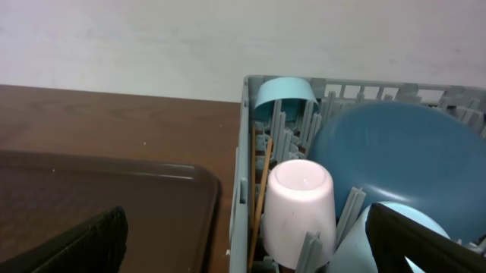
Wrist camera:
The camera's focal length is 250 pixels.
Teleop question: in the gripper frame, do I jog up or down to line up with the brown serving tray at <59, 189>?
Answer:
down
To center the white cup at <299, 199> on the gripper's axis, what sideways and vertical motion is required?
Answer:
right 0.047 metres; down 0.058 metres
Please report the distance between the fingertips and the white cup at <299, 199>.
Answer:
0.114 metres
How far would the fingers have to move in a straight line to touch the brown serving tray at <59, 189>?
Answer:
0.346 metres
